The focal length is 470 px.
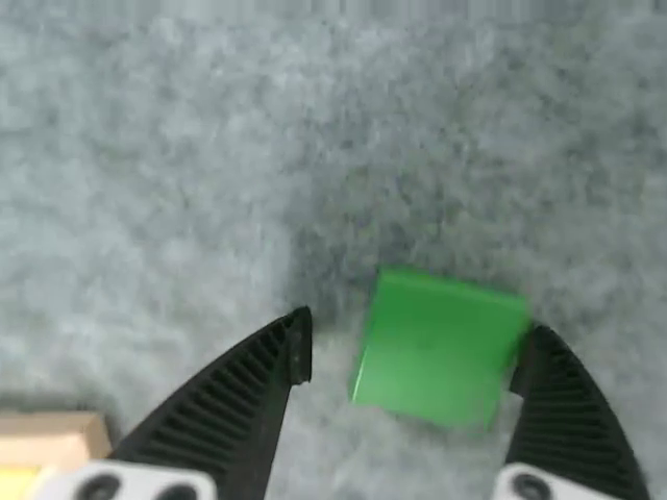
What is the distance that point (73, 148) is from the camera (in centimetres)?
10.9

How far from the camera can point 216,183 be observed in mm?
110

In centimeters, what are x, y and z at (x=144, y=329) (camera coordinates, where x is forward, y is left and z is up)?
(12.3, 5.2, -2.1)

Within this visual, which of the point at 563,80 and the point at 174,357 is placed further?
the point at 174,357

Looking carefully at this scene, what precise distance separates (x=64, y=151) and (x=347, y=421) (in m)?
0.10

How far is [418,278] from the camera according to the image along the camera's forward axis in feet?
0.36

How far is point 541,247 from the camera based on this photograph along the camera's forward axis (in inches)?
4.44

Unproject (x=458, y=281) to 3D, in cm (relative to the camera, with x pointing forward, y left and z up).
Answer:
(11.4, -2.8, -0.8)

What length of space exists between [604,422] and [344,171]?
2.83 inches

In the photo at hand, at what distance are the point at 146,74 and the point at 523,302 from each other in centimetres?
9.9

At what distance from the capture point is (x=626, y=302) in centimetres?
11.6

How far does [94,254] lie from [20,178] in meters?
0.02

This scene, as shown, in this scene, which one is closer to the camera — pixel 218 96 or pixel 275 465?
pixel 218 96

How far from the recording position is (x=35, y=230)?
0.378 feet

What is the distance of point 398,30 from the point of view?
0.10 m

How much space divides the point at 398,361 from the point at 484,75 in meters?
0.07

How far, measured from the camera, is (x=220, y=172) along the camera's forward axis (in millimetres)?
110

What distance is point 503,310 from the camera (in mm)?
107

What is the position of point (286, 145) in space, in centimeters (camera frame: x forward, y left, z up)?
(10.7, 1.3, 2.4)

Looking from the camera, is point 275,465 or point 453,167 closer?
point 453,167

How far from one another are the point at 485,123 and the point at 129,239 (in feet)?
0.29
